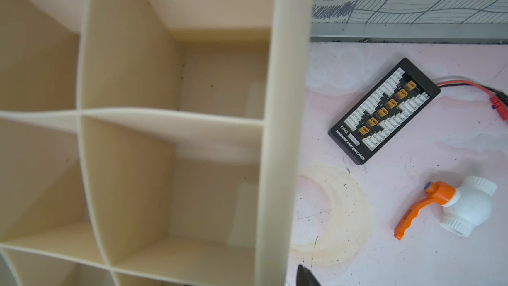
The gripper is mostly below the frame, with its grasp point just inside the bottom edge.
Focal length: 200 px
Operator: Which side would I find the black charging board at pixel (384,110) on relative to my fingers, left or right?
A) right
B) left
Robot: A) right
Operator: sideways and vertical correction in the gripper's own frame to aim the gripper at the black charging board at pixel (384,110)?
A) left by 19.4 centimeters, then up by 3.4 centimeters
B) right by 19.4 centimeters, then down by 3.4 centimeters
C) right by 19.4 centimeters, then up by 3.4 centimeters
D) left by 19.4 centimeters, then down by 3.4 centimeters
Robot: C) right by 19.4 centimeters, then up by 3.4 centimeters
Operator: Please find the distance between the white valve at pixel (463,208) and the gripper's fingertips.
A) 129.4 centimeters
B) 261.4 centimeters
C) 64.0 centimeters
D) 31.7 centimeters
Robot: D) 31.7 centimeters
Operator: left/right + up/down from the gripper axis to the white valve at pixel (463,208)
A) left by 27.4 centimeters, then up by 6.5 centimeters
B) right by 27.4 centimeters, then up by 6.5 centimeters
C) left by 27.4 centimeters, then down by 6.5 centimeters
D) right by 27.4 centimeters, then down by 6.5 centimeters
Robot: D) right by 27.4 centimeters, then down by 6.5 centimeters
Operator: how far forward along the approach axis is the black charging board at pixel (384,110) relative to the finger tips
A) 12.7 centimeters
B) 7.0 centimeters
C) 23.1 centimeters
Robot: C) 23.1 centimeters
